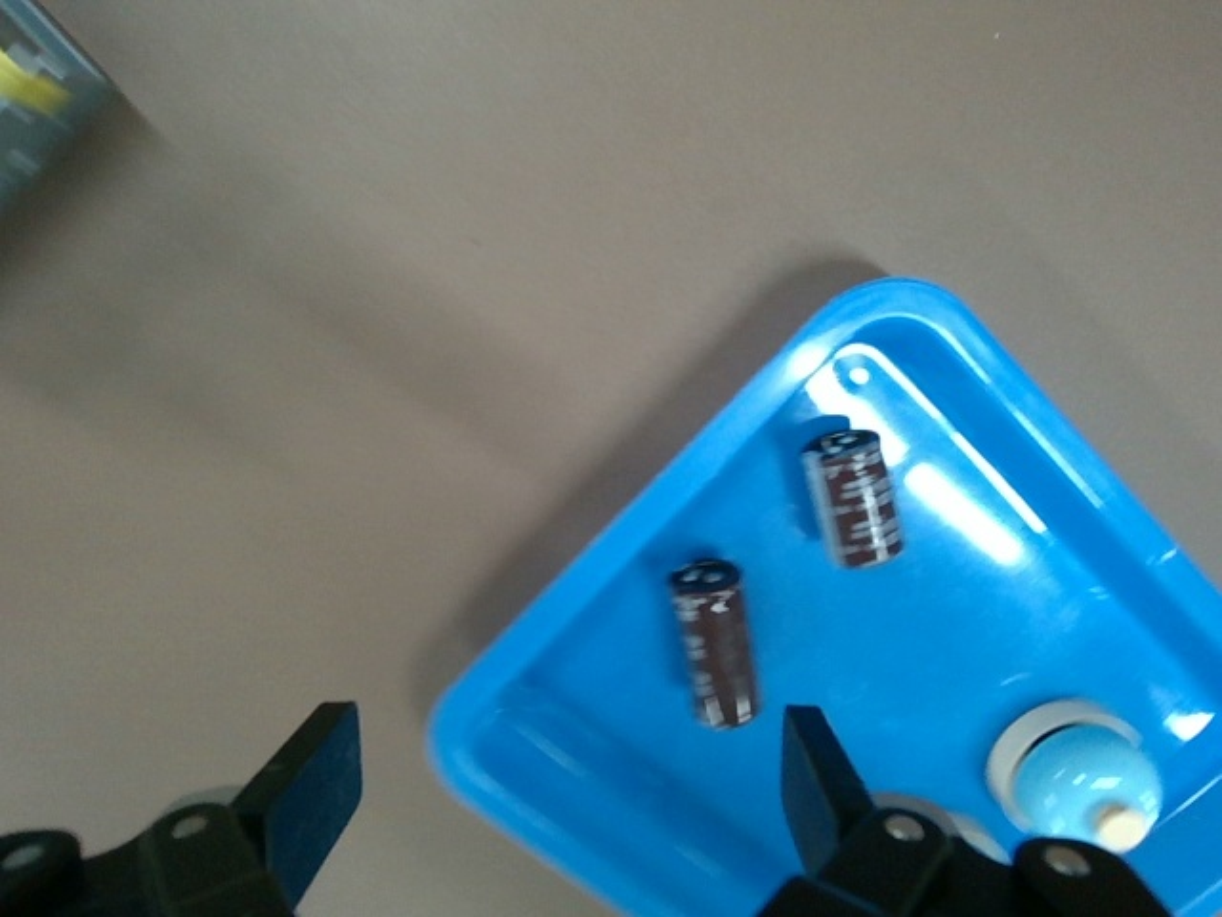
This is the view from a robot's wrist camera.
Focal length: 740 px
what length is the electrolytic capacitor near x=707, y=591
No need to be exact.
0.07 meters
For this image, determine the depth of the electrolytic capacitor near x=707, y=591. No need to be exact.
0.27 meters
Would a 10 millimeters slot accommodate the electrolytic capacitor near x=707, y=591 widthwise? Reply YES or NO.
NO
